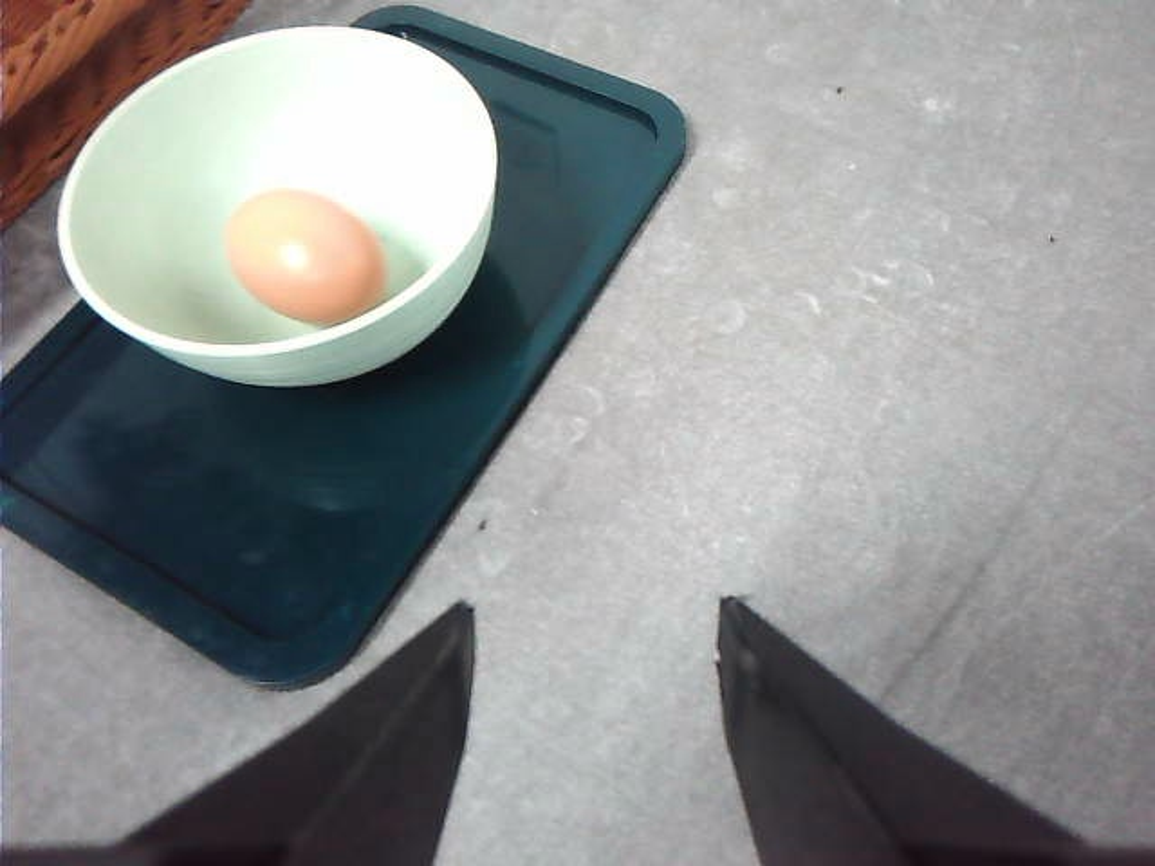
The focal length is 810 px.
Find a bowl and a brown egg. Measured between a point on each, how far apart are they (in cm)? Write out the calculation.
Bowl: pixel (354, 116), depth ≈ 29.6 cm
Brown egg: pixel (302, 253), depth ≈ 25.9 cm
Gap across the image ≈ 5.8 cm
Depth gap = 29.6 − 25.9 = 3.7 cm
Straight-line distance = √(gap across the image² + depth gap²) = √(5.8² + 3.7²) = 6.9 cm
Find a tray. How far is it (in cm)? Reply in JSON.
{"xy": [258, 518], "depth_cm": 26.4}
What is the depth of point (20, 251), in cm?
32.0
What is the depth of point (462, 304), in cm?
30.1
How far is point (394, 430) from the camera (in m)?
0.28
